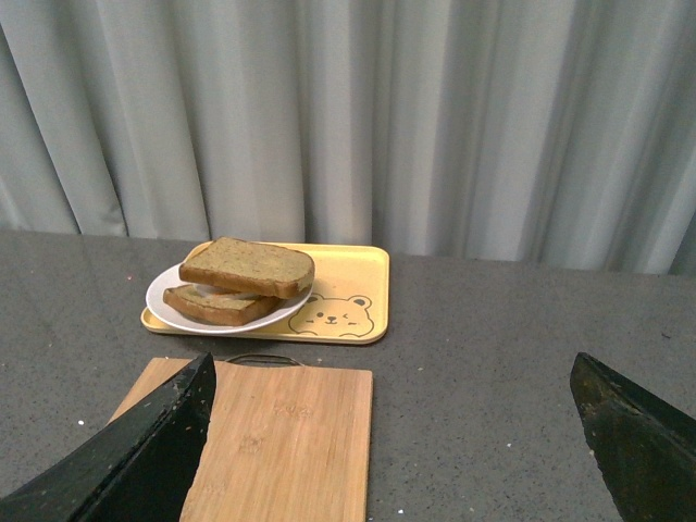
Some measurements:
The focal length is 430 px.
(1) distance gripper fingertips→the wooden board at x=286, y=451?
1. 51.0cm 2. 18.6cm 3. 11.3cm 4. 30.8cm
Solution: 4.
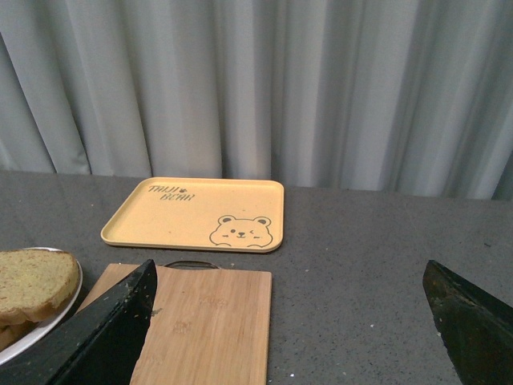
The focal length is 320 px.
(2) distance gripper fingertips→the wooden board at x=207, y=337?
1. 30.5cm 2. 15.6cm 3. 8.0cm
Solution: 1.
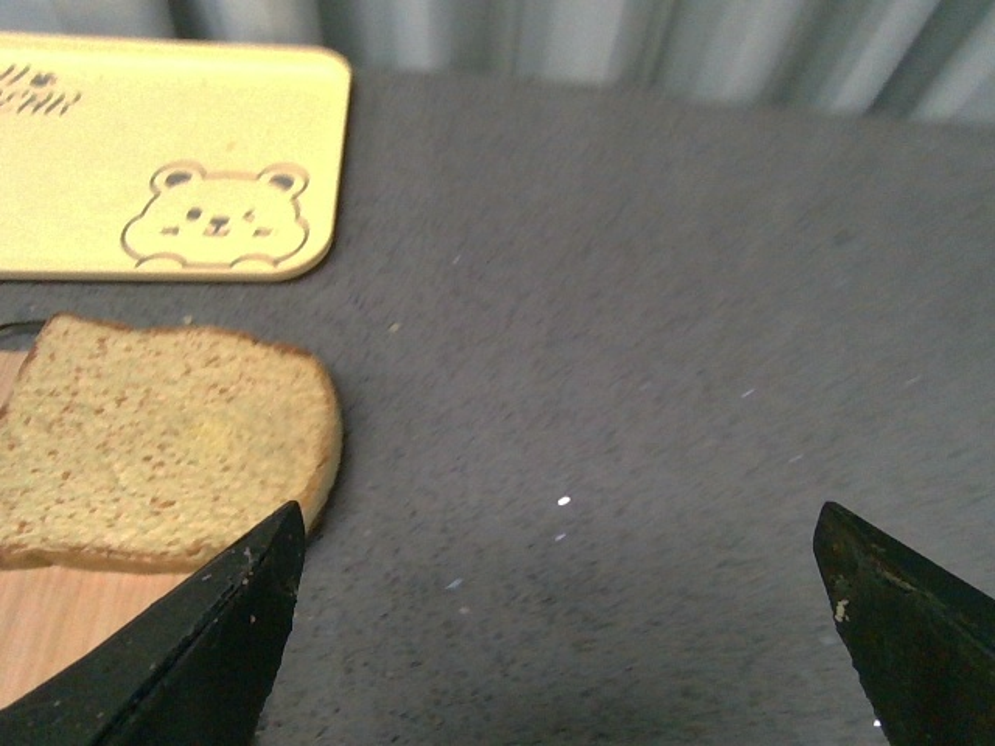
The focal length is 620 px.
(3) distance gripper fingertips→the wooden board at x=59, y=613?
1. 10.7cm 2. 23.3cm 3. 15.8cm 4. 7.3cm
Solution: 2.
